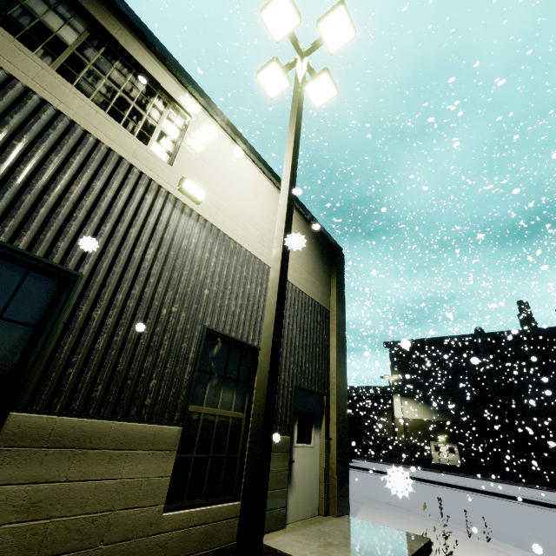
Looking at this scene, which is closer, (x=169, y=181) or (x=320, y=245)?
(x=169, y=181)

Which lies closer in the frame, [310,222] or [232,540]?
[232,540]

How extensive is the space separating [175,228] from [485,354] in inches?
1663

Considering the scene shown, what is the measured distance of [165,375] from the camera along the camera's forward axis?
4.00 m

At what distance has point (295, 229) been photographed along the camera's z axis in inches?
319

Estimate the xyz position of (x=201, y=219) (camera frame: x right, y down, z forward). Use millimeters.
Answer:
(-1434, -1107, 5246)

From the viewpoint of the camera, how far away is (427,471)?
24.5m

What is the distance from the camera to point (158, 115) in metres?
5.15

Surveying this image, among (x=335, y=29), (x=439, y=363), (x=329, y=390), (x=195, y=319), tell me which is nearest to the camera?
(x=195, y=319)

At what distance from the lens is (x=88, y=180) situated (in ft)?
12.3

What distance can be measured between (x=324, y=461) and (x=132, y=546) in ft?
15.2

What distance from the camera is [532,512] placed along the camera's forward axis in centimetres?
1191

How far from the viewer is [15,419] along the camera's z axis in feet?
8.87

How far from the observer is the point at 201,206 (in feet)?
17.4

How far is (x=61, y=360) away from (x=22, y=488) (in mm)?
1168

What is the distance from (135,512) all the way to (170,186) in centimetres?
465

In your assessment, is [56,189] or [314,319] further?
[314,319]

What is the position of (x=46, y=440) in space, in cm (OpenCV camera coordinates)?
(-237, 167, 285)

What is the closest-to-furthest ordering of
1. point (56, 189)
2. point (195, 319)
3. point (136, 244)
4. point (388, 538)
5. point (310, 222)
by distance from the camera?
1. point (56, 189)
2. point (136, 244)
3. point (195, 319)
4. point (388, 538)
5. point (310, 222)

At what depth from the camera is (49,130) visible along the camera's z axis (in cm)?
350

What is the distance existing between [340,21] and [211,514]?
9.53 metres

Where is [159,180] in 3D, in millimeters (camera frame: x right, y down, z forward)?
(-1993, -1642, 4672)

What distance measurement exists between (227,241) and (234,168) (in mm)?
1894
